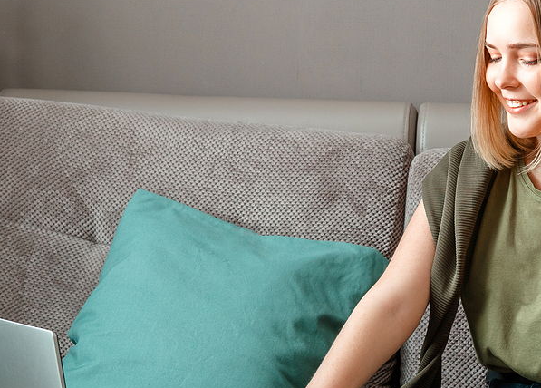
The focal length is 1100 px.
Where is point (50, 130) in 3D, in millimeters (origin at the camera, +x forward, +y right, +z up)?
(1996, -386, 112)

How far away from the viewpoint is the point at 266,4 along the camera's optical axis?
2.26 meters

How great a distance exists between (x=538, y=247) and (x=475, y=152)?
7.0 inches

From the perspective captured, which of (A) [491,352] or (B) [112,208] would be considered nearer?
(A) [491,352]

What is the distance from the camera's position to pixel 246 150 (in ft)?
6.22

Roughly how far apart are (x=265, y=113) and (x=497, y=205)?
0.62m

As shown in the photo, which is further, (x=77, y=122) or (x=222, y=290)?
(x=77, y=122)

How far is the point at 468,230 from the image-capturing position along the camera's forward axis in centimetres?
152

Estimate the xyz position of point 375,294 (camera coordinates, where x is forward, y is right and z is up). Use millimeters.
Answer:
(1542, 148, -141)

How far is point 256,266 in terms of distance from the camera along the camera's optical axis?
172 cm

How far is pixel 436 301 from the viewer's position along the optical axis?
153 centimetres

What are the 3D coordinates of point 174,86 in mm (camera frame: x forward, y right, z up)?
(2326, -199, 225)

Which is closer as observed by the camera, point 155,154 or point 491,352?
point 491,352

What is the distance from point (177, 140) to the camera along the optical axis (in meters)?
1.93

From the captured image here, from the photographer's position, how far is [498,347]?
1.49 metres

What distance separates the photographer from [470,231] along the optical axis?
1.52m

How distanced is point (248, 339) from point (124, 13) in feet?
3.14

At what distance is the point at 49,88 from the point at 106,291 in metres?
0.75

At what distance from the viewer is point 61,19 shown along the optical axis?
2.36 metres

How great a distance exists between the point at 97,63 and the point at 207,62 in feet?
0.77

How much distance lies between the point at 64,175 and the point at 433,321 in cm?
76
